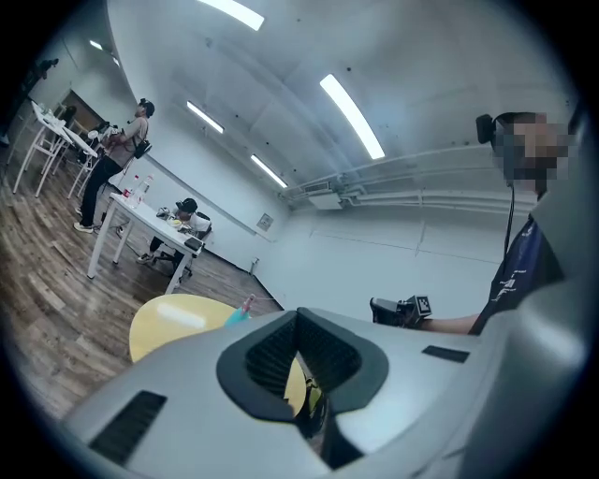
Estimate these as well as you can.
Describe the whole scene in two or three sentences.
A fisheye view shows a room with white walls, a wood-look floor and long ceiling lights, with a grey and black gripper in the foreground. Several people are around the room, including one standing and one sitting near white tables on the left. Another person, whose face is pixelated, is close by on the right.

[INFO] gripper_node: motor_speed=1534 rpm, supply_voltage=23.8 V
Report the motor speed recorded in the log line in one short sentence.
The motor speed was 1534 rpm.

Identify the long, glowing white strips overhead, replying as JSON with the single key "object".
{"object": "ceiling lights"}

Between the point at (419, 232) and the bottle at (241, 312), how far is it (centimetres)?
292

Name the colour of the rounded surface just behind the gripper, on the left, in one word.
Yellow

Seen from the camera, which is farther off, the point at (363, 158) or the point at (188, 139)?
point at (188, 139)

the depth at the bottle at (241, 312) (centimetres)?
47

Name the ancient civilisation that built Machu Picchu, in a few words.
The Inca civilisation

